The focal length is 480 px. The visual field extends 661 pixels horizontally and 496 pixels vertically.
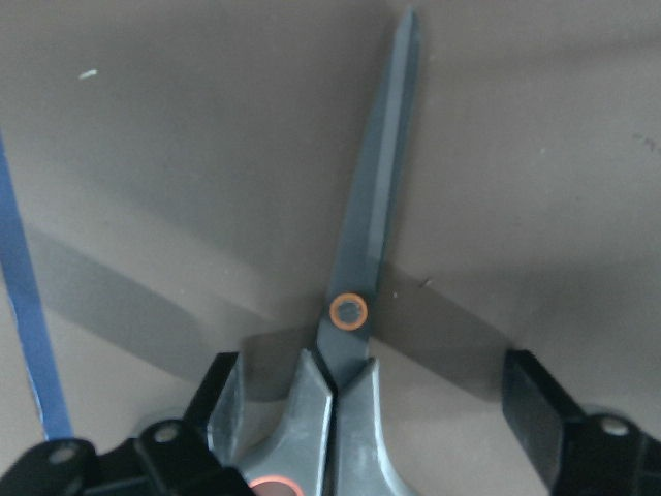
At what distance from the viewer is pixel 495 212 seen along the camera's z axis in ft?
0.445

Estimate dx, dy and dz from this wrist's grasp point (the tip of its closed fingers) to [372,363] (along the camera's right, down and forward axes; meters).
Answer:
(-0.002, -0.005, -0.020)

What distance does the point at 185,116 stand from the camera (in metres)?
0.135

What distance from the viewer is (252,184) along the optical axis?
138 millimetres

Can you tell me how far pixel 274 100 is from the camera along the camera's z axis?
0.437ft

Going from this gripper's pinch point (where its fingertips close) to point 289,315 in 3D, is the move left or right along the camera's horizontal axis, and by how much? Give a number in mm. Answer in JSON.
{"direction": "left", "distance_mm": 26}

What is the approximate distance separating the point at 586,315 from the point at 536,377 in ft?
0.093

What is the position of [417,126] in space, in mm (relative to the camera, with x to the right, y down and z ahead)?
(22, -33, 132)

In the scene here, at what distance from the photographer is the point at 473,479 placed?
152 millimetres

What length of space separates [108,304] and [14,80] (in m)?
0.069

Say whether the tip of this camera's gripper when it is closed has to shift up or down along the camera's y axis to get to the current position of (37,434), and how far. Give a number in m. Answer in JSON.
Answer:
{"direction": "down", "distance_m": 0.023}

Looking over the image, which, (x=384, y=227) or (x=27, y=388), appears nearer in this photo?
(x=384, y=227)

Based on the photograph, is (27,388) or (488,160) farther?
(27,388)

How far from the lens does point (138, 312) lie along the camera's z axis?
0.484 feet

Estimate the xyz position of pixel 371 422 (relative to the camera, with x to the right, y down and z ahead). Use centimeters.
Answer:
(0.9, 5.1, 13.9)

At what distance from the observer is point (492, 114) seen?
131mm

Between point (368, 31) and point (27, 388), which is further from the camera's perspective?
point (27, 388)

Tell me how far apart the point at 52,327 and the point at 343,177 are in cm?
10.2

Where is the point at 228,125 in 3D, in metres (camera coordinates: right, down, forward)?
(-0.031, -0.034, 0.135)

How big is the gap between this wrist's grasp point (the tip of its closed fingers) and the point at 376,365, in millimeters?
21

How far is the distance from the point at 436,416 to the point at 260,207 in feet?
0.273

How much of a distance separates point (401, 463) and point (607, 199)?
0.100m

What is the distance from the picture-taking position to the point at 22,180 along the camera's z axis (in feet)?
0.464

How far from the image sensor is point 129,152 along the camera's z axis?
5.44 inches

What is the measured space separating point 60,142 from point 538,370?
0.149m
